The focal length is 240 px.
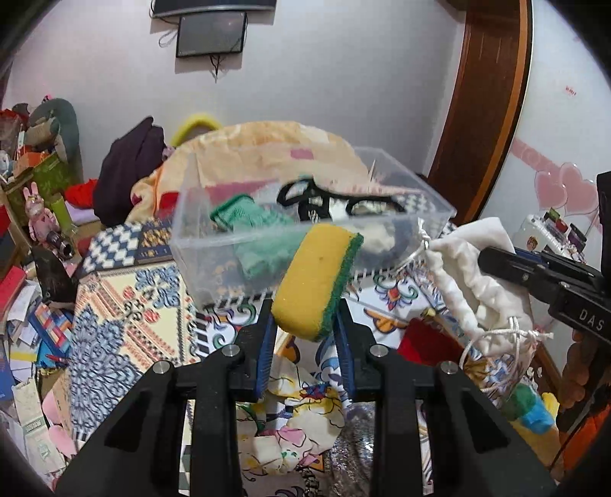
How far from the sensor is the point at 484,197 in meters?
1.094

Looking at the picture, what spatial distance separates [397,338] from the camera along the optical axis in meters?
0.182

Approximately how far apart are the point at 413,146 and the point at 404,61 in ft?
2.843

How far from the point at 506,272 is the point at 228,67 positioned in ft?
5.186

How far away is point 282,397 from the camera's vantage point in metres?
0.139

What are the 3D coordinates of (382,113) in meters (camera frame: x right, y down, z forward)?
(0.633, -1.099, 1.643)

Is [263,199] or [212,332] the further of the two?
[263,199]

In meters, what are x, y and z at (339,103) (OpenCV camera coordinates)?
(0.245, -1.048, 1.481)

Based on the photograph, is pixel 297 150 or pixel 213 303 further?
pixel 297 150

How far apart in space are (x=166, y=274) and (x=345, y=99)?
5.735 feet

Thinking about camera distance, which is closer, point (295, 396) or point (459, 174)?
point (295, 396)

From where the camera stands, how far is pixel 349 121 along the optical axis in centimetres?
161.5

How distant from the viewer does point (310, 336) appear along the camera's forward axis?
0.103m

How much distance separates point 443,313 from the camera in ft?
0.665

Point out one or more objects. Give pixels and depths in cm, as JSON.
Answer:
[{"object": "yellow-green sponge", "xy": [317, 279], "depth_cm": 11.2}]

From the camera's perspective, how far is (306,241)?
0.412 ft

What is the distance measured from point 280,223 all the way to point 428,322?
0.174 meters

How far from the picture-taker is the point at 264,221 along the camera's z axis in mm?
229
